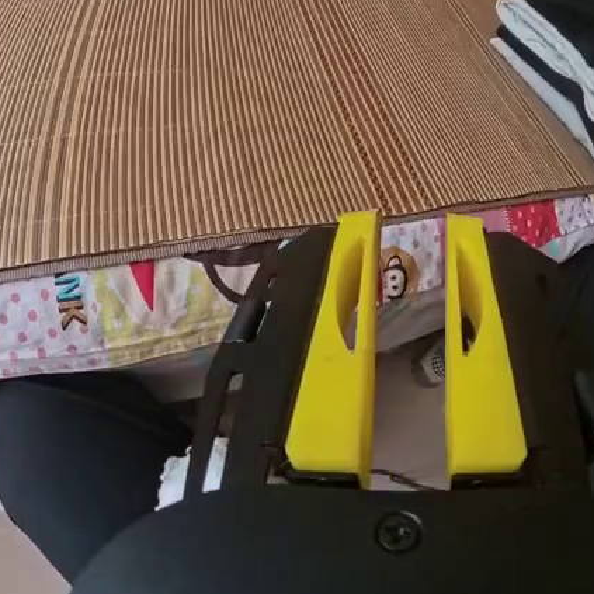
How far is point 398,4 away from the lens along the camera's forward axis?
0.664m

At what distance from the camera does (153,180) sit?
1.389 ft

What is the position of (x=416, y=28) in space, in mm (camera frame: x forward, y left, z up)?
(641, -210, 530)

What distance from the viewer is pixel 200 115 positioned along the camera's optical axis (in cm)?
46.5

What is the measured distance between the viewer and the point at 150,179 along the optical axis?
0.424 metres

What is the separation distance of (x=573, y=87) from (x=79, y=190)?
2.686ft

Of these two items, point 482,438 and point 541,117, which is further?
point 541,117

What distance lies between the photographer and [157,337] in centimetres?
40.4

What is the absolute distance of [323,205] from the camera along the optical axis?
454 mm

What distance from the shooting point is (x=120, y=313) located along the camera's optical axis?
39.0 centimetres

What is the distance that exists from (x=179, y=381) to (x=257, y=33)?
1.685 feet

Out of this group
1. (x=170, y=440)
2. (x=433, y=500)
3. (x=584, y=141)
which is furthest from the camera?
(x=584, y=141)

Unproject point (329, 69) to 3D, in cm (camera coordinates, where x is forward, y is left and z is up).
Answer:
(54.6, -3.4, 34.5)

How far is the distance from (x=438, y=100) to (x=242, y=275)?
443mm

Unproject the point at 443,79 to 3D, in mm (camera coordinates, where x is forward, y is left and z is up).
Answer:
(593, -243, 384)

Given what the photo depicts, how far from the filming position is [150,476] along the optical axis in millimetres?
383

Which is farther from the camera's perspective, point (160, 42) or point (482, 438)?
point (160, 42)

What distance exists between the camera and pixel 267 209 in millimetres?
437

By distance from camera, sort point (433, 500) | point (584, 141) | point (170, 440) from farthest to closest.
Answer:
1. point (584, 141)
2. point (170, 440)
3. point (433, 500)

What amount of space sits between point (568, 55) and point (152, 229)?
0.729 meters

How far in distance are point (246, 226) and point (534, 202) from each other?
43.8 cm

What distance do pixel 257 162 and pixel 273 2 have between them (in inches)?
14.61

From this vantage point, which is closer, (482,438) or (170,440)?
(482,438)
